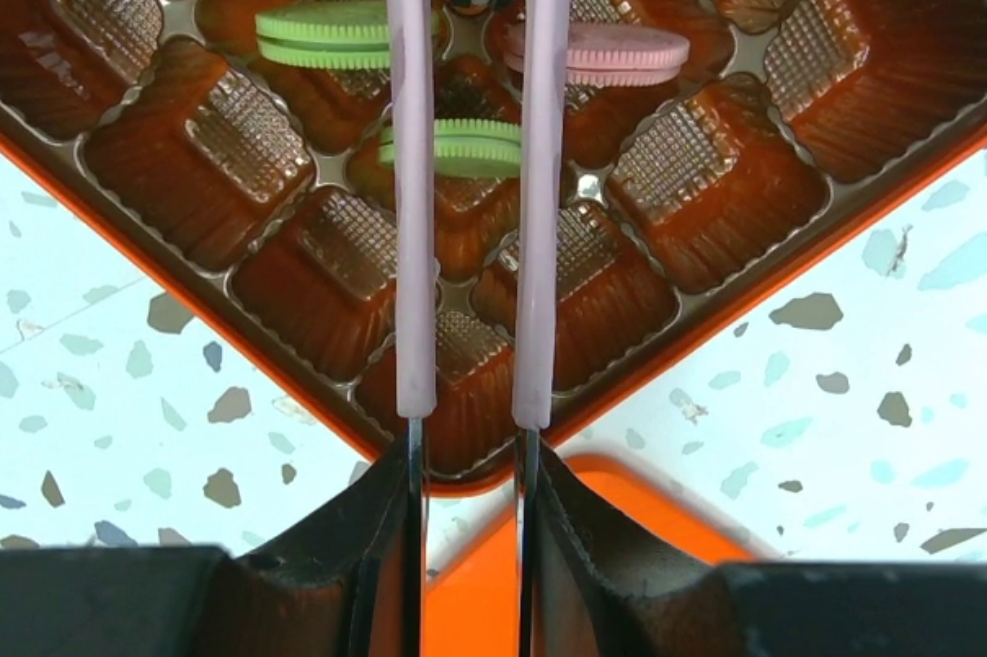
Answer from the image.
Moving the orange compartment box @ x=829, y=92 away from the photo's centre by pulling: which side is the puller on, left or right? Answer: Right.
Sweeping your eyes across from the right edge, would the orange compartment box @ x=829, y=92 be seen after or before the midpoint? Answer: Before.
